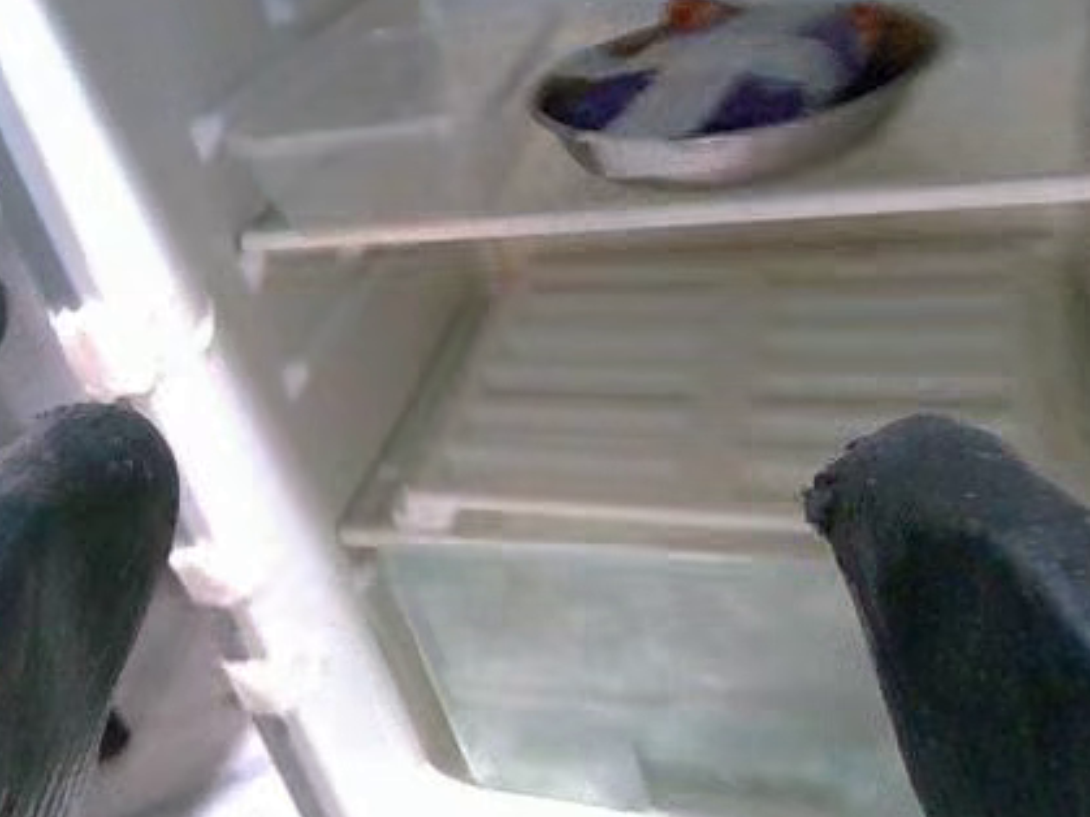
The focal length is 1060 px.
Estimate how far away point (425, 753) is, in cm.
65.5
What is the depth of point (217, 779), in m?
1.04
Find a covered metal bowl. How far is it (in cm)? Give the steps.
Position in the image: (732, 68)
Opposite edges: (538, 81), (899, 101)
Size in the image = √((899 - 538)² + (101 - 81)²) = 362 px
Physical size ≈ 15.0 cm
Depth = focal length · physical size / size in the image = 1060 · 15.0 / 362 = 43.9 cm
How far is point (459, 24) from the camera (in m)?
0.58
